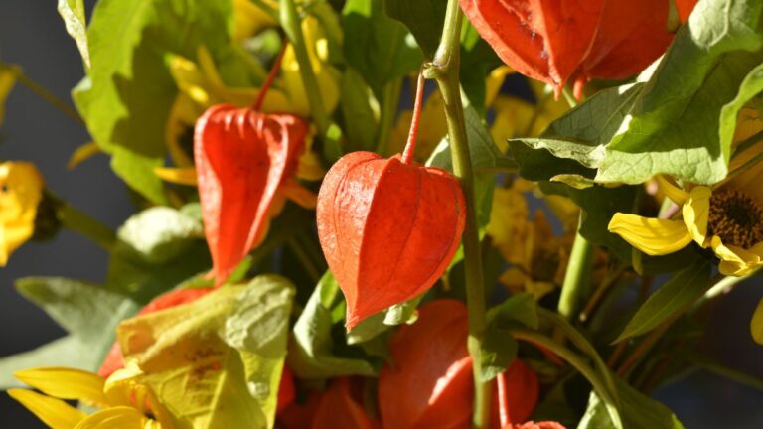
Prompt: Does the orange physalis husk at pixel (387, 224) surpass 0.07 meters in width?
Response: no

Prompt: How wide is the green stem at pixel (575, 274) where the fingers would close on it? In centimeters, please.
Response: Around 0.8 centimeters across.

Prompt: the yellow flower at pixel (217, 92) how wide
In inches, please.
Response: I'd estimate 2.6 inches.

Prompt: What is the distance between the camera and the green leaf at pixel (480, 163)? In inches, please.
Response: Its depth is about 17.7 inches.

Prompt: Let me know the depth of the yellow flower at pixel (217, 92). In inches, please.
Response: Its depth is about 21.5 inches.

